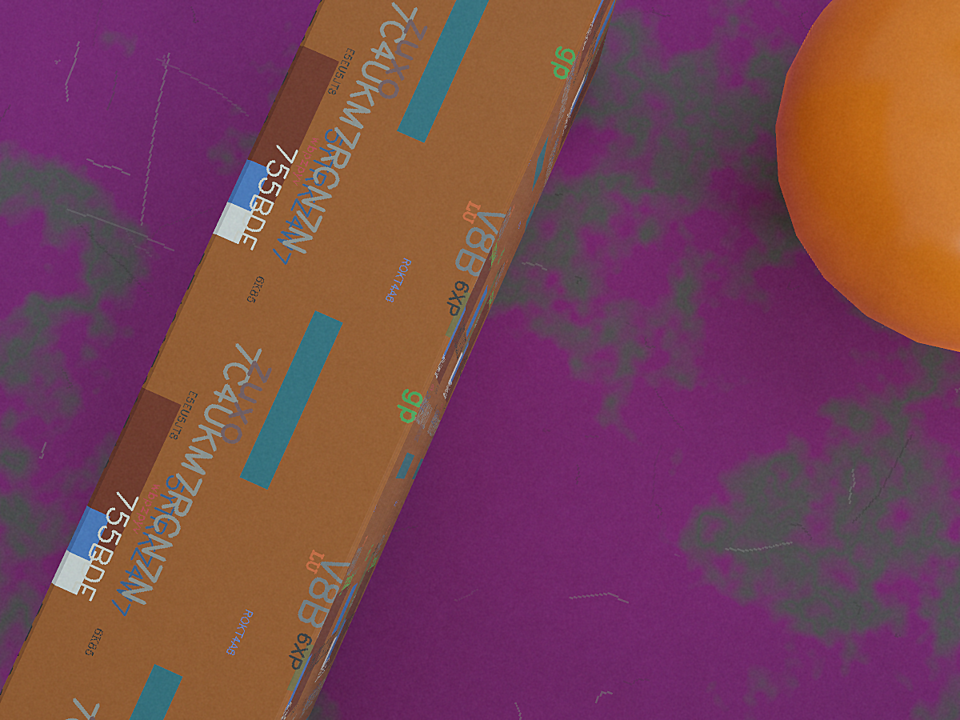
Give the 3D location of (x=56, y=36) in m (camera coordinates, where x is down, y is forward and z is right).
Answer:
(-0.069, 0.312, -0.090)

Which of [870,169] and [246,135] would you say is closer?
[870,169]

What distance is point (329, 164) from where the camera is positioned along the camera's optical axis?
0.220 meters

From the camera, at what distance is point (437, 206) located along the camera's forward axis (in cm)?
22.0

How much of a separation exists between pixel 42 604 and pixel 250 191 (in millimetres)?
68

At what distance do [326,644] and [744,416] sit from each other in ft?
0.347

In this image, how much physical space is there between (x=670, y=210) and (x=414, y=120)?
0.102 meters

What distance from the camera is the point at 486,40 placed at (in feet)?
0.727

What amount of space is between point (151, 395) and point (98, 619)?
0.034 meters

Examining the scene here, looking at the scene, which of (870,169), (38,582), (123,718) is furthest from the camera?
(38,582)

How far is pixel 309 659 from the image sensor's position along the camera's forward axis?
219 millimetres

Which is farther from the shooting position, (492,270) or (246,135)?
(246,135)

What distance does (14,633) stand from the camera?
30.2 cm

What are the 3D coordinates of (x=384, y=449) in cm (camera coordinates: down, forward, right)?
(1.3, 21.7, -1.4)

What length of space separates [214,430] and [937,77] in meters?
0.130

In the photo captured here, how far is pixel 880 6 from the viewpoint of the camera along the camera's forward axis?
0.251 meters

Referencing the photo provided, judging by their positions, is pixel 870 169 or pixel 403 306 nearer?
pixel 403 306

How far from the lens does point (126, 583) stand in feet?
0.705

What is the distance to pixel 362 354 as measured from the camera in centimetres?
21.8

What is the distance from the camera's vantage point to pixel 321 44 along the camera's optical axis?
0.222 metres

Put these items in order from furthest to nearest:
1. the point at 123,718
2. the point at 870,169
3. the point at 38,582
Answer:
the point at 38,582, the point at 870,169, the point at 123,718

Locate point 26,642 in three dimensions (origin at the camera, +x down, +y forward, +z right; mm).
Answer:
(41, 214, -66)

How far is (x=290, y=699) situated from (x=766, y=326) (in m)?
0.138
